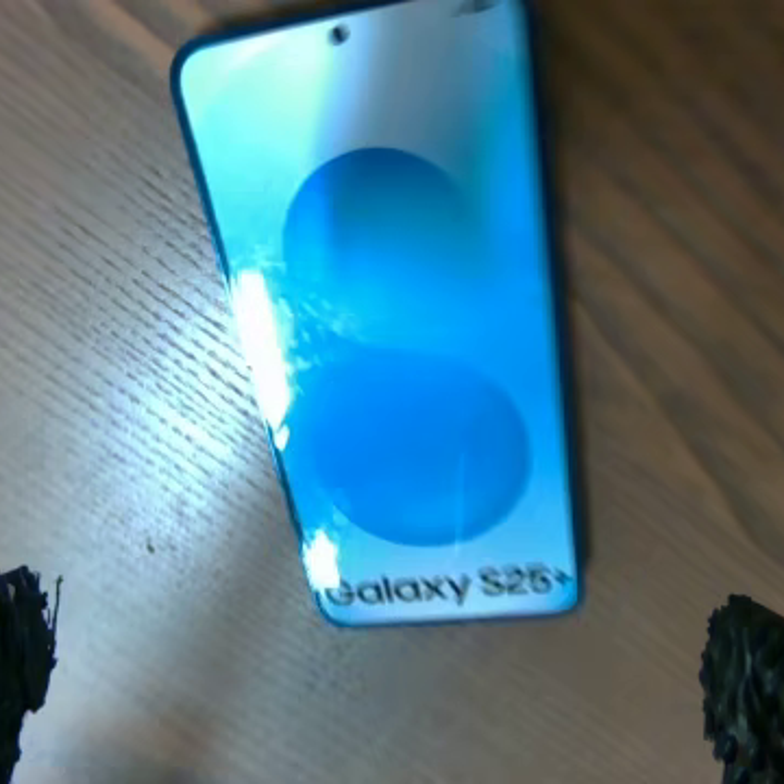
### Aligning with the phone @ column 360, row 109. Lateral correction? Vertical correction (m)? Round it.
0.00 m left; 0.06 m up

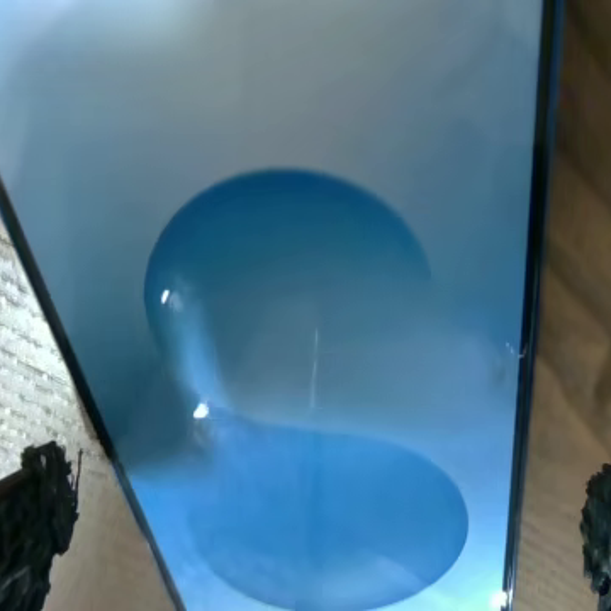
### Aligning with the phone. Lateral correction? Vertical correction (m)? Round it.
0.01 m left; 0.06 m up

